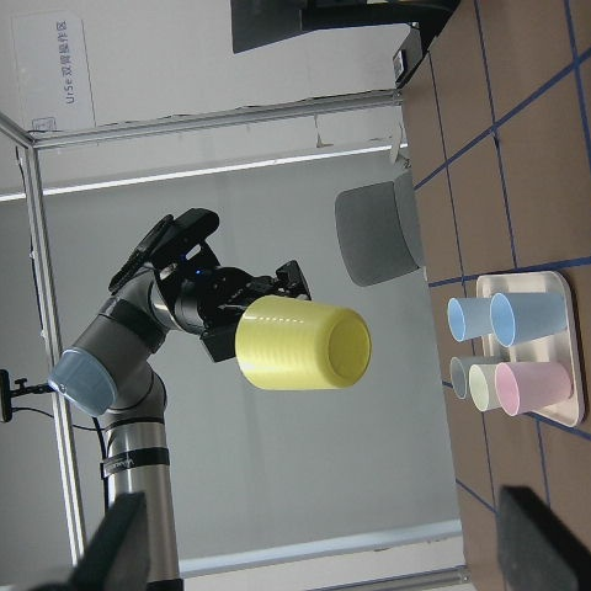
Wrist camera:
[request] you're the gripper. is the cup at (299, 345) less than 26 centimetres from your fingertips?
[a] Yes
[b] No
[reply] [b]
